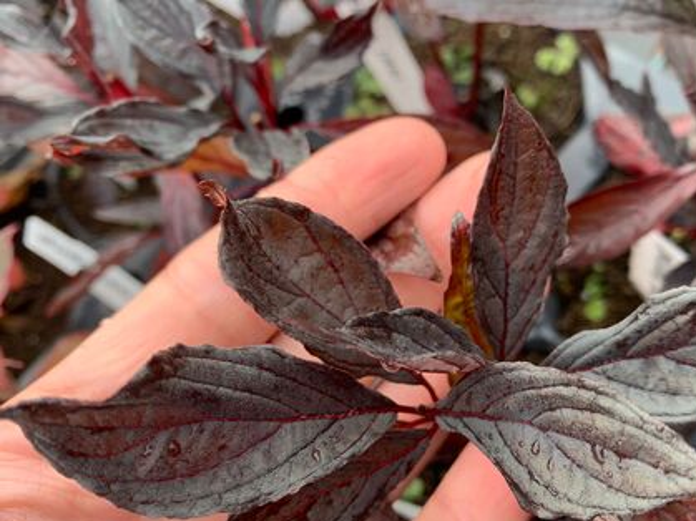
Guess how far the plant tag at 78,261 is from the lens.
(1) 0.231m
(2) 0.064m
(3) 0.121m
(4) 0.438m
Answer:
4
